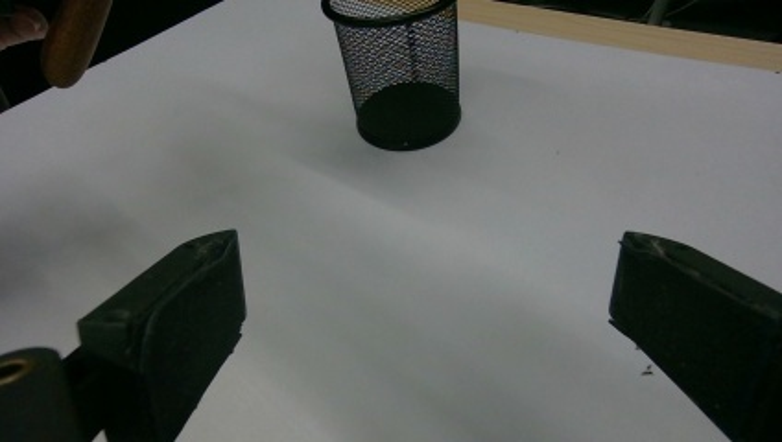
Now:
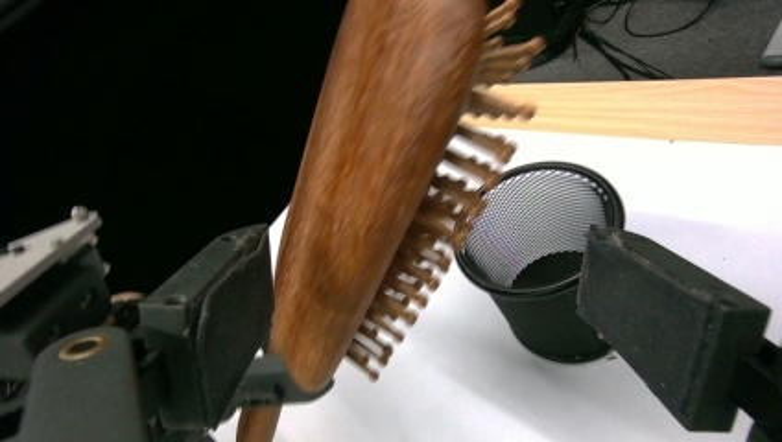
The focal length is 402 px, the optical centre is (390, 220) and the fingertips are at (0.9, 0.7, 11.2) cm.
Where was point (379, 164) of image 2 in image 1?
out of view
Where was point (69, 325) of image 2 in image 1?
out of view
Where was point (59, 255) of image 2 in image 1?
out of view
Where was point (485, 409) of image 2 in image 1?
[315, 178]
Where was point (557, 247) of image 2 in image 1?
[410, 78]
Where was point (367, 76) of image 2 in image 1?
out of view
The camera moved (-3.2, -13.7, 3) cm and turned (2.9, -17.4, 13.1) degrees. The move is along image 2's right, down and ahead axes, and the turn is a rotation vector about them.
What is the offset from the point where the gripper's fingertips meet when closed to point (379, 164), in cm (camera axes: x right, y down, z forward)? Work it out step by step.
Match in image 1: out of view, so can't triangulate
Depth ≈ 9.5 cm
Right of the camera = (x - centre x) × depth / focal length = (379 - 390) × 9.5 / 402 = -0.3 cm
Down from the camera = (y - centre y) × depth / focal length = (164 - 220) × 9.5 / 402 = -1.3 cm
Offset = (right, down, depth) - fingertips = (-0.3, -1.3, 9.5) - (0.9, 0.7, 11.2) = (-1.2, -2.0, -1.7) cm
Is that point where the fingertips would close? no
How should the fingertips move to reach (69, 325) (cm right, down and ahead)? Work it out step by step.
Match in image 1: out of view, so can't triangulate
Depth ≈ 17.1 cm
Right of the camera = (x - centre x) × depth / focal length = (69 - 390) × 17.1 / 402 = -13.7 cm
Down from the camera = (y - centre y) × depth / focal length = (325 - 220) × 17.1 / 402 = 4.5 cm
Offset = (right, down, depth) - fingertips = (-13.7, 4.5, 17.1) - (0.9, 0.7, 11.2) = (-14.6, 3.8, 5.9) cm
Is that point where the fingertips would close? no
